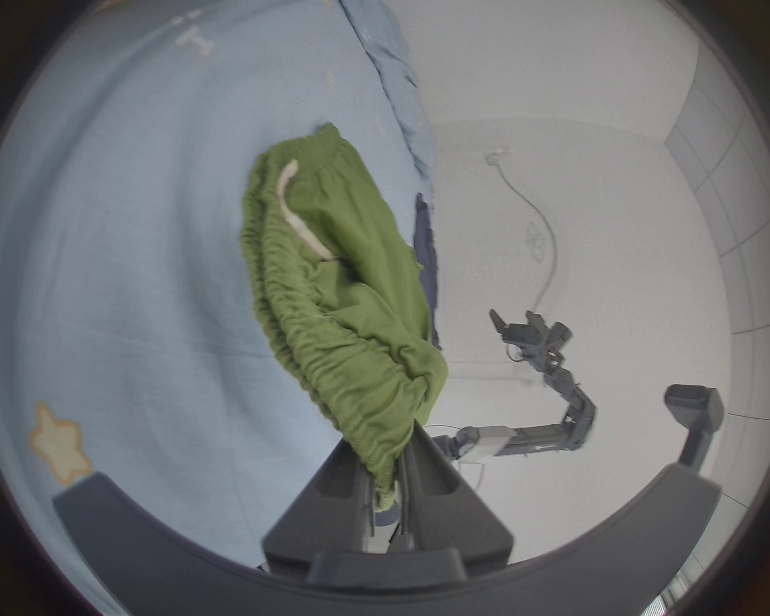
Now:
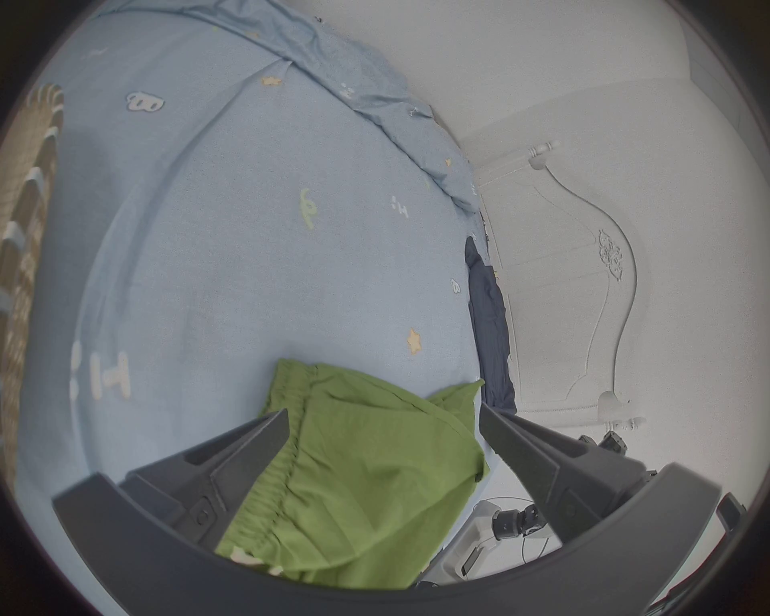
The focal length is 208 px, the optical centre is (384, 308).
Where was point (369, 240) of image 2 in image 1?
[359, 124]
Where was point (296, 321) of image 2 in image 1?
[312, 121]
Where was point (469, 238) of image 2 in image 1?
[420, 194]
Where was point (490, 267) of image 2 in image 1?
[431, 229]
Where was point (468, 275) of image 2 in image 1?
[415, 216]
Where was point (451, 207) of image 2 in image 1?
[411, 161]
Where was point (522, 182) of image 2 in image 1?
[474, 171]
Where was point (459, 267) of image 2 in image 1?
[410, 203]
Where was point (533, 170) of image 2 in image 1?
[486, 164]
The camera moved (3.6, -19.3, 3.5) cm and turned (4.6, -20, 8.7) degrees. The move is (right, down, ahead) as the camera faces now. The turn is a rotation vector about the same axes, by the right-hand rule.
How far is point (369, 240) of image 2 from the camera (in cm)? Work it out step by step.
Match in image 1: (359, 124)
Lens distortion: too large to triangulate
Depth by eye ≈ 27.5 cm
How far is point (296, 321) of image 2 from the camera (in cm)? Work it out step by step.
Match in image 1: (312, 121)
Lens distortion: too large to triangulate
Depth by eye ≈ 17.6 cm
